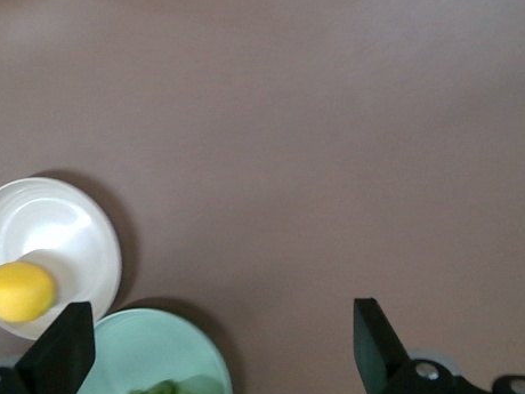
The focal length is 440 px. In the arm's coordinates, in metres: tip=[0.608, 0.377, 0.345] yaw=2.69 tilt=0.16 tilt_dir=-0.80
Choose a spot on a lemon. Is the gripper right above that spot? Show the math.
Lemon: at (18, 290)
Spot straight below the gripper: (289, 178)
Offset right in the image ≈ -0.290 m
Offset up in the image ≈ -0.115 m
Image right, in the arm's axes = (cos(yaw), sin(yaw)) = (cos(2.69), sin(2.69)) = (-0.900, 0.436)
Image up, in the arm's axes = (-sin(yaw), cos(yaw)) = (-0.436, -0.900)
Move = offset right · image right + offset up · image up = -0.290 · (-0.900, 0.436) + (-0.115) · (-0.436, -0.900) = (0.311, -0.023) m
Target = tip + move = (0.608, 0.377) + (0.311, -0.023) = (0.919, 0.354) m
Distance to move = √(0.311² + (-0.023)²) = 0.312 m
Lined up (within 0.02 m)? 0.312 ≥ 0.02, so no
